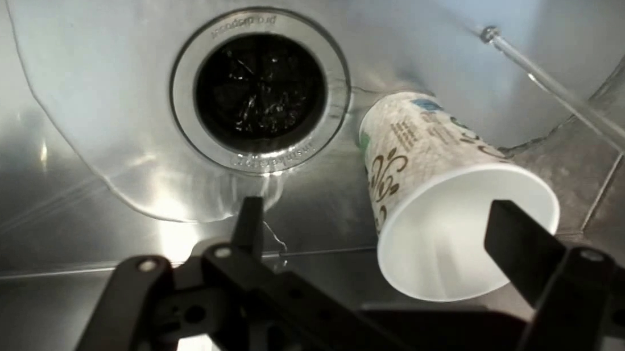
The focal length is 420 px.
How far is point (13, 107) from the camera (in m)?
0.26
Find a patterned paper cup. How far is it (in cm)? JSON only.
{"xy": [429, 153], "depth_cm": 20.3}
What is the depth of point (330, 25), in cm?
25.9
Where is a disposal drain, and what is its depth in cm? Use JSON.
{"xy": [261, 93], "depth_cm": 29.0}
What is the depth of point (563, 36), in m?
0.28
